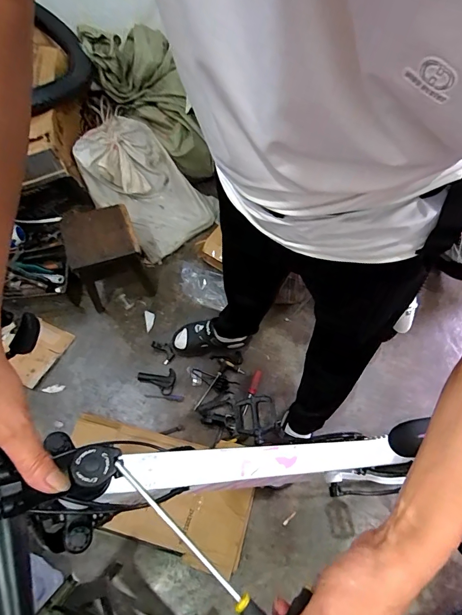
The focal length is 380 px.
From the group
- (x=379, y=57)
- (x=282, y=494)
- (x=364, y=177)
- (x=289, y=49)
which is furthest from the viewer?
(x=282, y=494)

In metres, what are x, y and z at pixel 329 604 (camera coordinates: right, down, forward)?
(0.070, 0.212, 0.249)

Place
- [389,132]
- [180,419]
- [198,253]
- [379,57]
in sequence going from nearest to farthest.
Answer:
1. [379,57]
2. [389,132]
3. [180,419]
4. [198,253]

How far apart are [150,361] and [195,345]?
0.19m

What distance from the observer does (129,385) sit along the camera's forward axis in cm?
131.0

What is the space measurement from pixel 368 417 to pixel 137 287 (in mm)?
969

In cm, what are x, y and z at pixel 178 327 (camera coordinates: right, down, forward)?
(-19.0, 7.9, 141.8)

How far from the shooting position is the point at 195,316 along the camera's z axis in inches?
58.58

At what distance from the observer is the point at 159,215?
5.332 feet

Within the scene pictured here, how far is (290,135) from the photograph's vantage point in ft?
0.92

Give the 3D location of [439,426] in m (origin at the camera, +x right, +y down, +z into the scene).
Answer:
(0.176, 0.102, 0.303)

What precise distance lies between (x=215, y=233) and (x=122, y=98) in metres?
0.71

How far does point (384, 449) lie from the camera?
1.984ft

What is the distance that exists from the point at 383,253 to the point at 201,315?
1098 millimetres

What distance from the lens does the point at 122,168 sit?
1.50 metres

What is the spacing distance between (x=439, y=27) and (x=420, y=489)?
29.9 cm

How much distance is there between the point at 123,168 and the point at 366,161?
4.535 ft

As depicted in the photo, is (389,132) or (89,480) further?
(89,480)

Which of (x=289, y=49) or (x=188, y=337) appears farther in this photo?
(x=188, y=337)

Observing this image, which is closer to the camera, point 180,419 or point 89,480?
point 89,480

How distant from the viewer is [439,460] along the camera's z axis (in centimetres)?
28.6

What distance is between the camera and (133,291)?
1.47 m

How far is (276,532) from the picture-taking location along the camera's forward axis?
1047 mm
